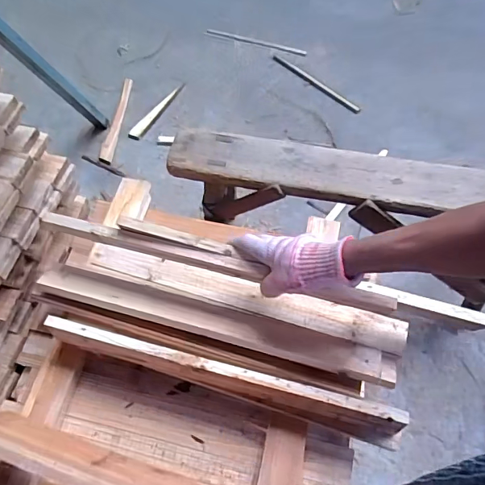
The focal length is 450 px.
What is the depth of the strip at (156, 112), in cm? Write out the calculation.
Edges: (183, 84), (131, 138)
Real size: about 31.4 cm
Apparent size = sqrt((183 - 131)^2 + (138 - 84)^2) = 75 px
Depth = focal length * real size / apparent size = 450 * 31.4 / 75 = 188.4 cm
